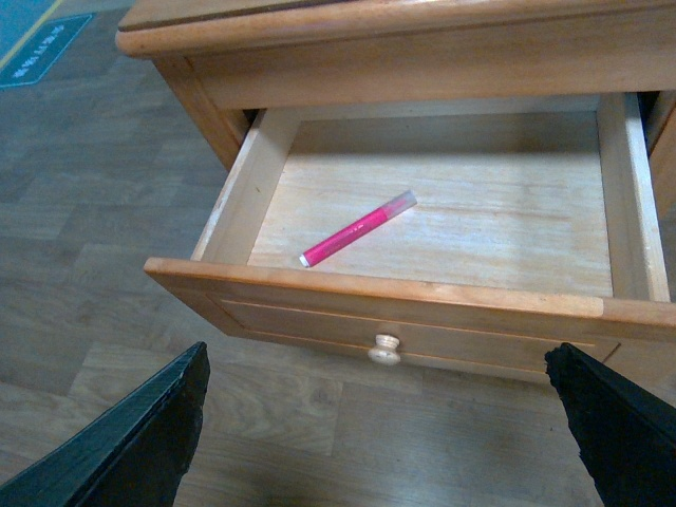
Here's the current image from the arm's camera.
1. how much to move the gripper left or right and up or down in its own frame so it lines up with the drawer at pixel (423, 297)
You'd move 43 mm to the right and 78 mm down.
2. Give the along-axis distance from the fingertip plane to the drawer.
About 134 mm, forward only.
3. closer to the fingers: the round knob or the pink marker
The round knob is the closer one.
